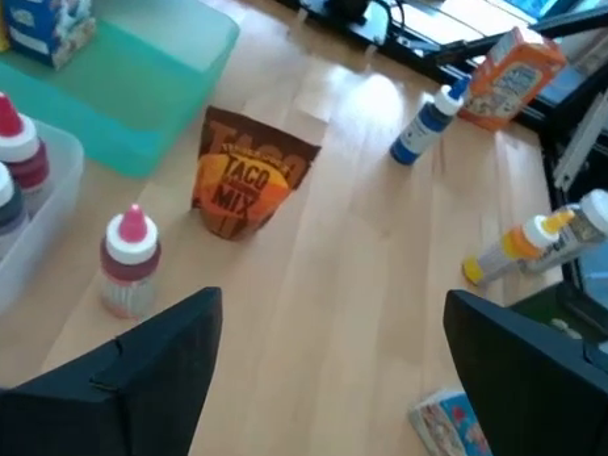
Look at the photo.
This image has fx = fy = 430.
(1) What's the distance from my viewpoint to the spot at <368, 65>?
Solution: 58.6cm.
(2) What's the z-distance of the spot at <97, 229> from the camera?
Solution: 32.7cm.
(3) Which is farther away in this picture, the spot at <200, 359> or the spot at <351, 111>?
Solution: The spot at <351, 111>.
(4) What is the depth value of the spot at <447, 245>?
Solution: 46.4cm.
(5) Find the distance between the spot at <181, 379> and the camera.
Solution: 7.9cm.
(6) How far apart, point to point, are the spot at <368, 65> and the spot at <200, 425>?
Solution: 49.4cm.
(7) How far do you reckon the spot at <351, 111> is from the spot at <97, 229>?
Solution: 32.5cm.
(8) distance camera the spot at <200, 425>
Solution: 28.5cm.
